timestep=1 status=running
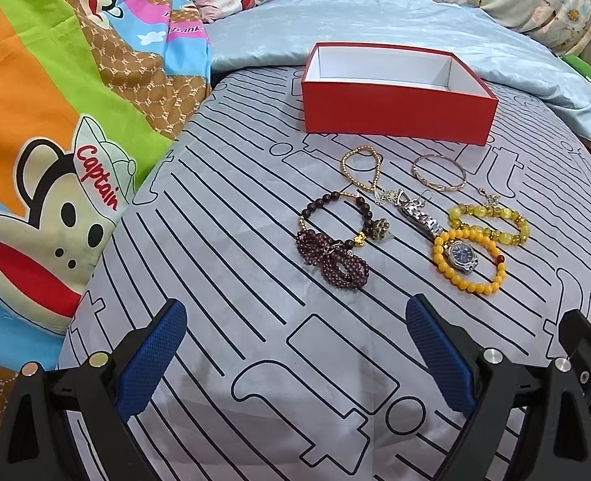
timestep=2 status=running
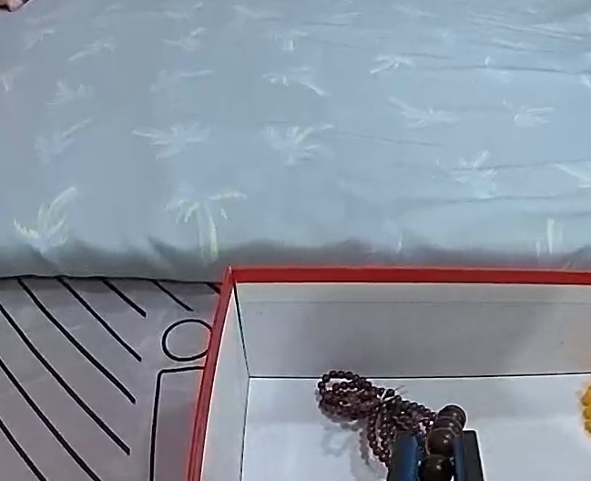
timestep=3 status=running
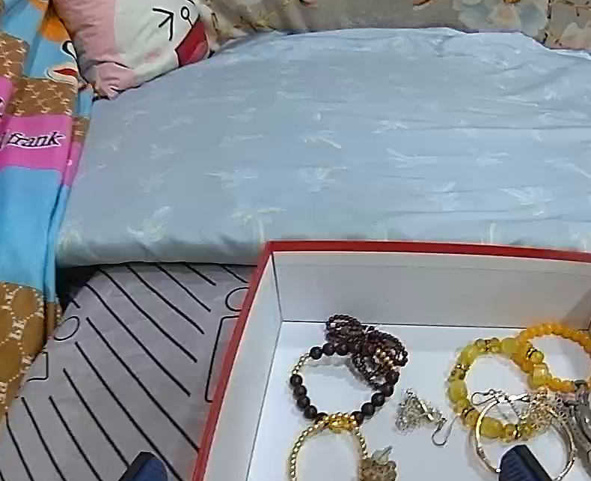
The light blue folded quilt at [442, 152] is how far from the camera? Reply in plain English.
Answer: It's roughly 450mm from the lens.
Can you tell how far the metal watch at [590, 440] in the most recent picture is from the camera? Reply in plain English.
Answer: Close to 195mm.
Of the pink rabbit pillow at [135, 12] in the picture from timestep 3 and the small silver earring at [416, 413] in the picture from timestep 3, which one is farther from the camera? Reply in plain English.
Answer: The pink rabbit pillow sits farther back.
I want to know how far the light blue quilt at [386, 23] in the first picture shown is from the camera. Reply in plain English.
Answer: I'd estimate 562mm.
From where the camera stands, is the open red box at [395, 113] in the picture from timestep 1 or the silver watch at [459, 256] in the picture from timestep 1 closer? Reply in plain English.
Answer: The nearer one is the silver watch.
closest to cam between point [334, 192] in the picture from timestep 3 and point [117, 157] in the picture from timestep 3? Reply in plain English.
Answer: I'd say point [334, 192] in the picture from timestep 3.
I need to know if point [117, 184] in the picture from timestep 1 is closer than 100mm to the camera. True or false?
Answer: false
